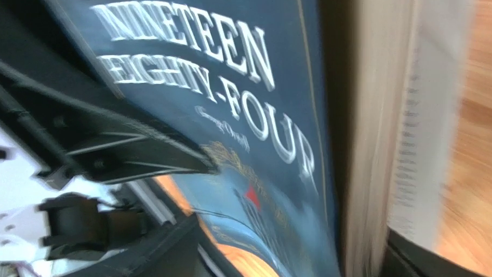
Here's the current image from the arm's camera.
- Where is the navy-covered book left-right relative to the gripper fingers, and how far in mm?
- left by 23 mm
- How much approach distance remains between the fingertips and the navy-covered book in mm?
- 21 mm
